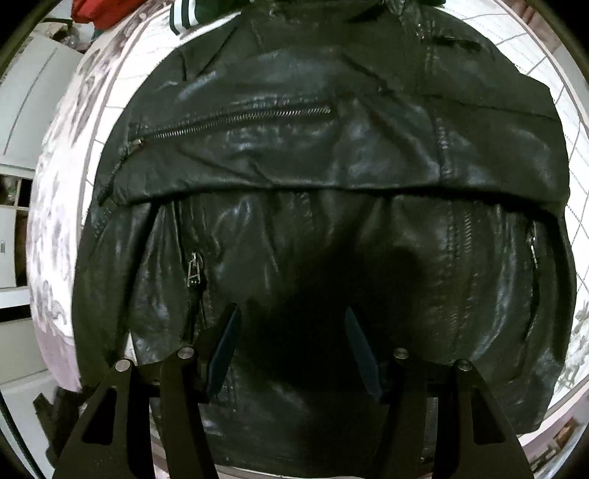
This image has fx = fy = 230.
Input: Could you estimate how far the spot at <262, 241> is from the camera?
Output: The camera is separated from the spot at <262, 241> by 12.1 cm.
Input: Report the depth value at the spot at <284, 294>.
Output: In this image, the depth of the spot at <284, 294> is roughly 11.8 cm.
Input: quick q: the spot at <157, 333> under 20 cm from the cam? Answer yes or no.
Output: yes
